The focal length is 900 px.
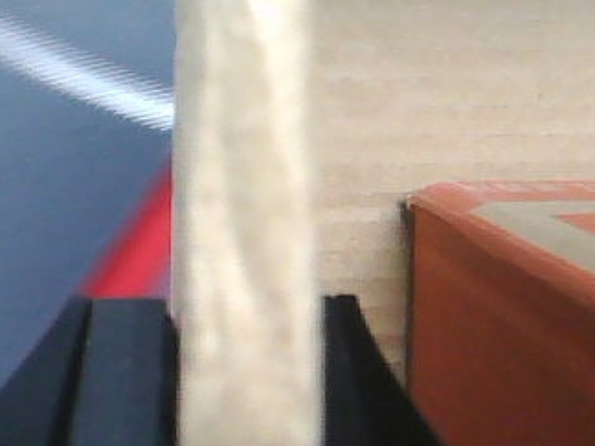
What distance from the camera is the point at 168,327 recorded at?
0.099 meters

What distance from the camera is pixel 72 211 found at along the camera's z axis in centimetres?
50.6

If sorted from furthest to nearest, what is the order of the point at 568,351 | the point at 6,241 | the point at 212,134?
the point at 6,241, the point at 568,351, the point at 212,134

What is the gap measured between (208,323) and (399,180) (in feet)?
0.605

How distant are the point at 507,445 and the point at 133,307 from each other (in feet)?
0.389

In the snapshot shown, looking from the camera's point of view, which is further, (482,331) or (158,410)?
(482,331)

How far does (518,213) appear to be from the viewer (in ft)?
0.714

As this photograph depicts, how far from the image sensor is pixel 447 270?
0.228 metres

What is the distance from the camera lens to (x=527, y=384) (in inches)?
7.41

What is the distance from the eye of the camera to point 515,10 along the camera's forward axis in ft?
0.849

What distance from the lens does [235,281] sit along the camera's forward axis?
0.078 meters

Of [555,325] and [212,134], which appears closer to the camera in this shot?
[212,134]

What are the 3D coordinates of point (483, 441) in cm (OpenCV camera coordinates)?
(3.9, 4.6, 21.1)

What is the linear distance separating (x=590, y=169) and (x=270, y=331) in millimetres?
213

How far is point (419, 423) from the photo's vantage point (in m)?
0.091

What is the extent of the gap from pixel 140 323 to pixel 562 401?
10.2cm

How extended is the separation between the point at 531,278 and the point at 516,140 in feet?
0.306

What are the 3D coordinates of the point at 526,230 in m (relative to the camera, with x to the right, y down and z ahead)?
(0.047, 0.001, 0.199)

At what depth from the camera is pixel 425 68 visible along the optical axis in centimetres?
25.6

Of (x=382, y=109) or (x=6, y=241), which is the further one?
(x=6, y=241)

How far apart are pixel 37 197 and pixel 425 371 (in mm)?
317

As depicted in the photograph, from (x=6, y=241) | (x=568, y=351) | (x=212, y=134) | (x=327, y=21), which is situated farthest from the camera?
(x=6, y=241)

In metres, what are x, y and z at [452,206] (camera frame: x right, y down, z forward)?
(0.038, -0.005, 0.236)
